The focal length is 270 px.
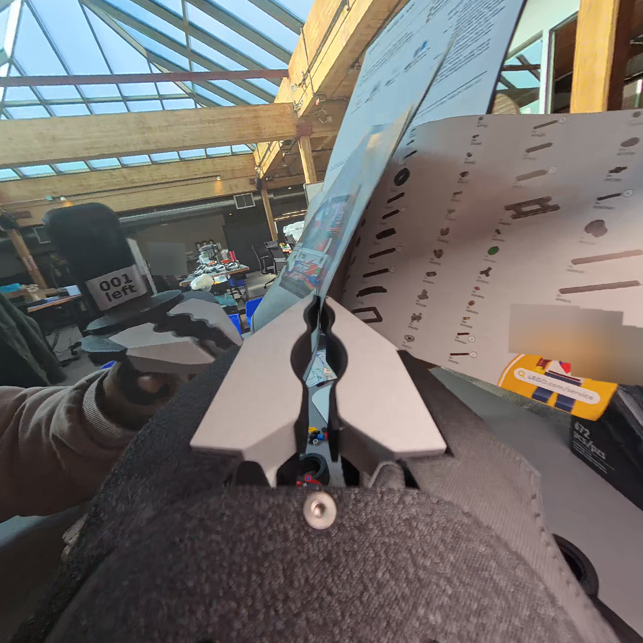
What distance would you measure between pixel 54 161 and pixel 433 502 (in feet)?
21.708

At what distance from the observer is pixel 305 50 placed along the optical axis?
431.4 cm

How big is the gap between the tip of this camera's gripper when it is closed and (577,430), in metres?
0.317

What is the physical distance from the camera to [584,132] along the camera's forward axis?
0.173m

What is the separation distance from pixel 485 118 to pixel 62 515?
638 millimetres

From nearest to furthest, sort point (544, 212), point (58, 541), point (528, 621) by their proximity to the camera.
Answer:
1. point (528, 621)
2. point (544, 212)
3. point (58, 541)

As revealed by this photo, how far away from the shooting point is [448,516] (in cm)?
4.9

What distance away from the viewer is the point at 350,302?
26.1cm

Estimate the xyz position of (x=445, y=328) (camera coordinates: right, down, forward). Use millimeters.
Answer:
(97, 5, 213)

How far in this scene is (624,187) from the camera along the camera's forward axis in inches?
6.40

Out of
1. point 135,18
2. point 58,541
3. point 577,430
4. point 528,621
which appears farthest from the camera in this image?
point 135,18

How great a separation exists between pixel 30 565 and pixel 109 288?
0.344 m

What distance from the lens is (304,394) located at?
78 millimetres

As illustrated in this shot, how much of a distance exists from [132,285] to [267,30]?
682.4cm

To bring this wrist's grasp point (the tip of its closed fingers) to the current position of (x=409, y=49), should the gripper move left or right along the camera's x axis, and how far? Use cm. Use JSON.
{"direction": "right", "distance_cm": 10.7}

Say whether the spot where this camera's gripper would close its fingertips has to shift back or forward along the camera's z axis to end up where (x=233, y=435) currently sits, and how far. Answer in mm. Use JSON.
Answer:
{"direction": "back", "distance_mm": 86}

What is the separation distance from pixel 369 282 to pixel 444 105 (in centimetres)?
18.0

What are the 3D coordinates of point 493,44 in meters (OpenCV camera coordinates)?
(0.139, -0.224, 0.218)

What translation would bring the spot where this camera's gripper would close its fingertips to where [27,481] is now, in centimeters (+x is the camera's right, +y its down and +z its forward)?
(-31.8, 18.8, 13.9)

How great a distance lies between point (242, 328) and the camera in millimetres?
1027

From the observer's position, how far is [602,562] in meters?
0.205

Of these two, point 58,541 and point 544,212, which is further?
point 58,541

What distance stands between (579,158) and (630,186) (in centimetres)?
3.3

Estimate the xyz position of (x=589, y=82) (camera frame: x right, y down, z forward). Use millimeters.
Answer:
(1577, -1407, 1589)

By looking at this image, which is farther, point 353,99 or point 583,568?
point 353,99

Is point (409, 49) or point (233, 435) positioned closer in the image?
point (233, 435)

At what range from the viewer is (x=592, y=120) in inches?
6.76
